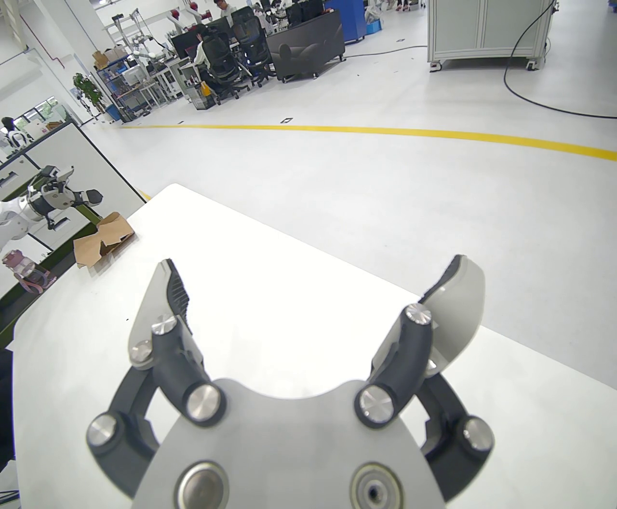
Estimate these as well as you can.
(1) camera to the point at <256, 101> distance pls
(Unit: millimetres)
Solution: 3229 mm
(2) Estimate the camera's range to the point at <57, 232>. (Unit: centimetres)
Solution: 117.7 cm
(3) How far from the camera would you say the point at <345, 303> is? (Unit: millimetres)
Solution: 308 mm
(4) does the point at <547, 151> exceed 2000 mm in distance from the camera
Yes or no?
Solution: No
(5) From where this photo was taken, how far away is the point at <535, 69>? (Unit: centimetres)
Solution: 182.4 cm
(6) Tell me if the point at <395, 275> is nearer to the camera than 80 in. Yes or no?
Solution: Yes
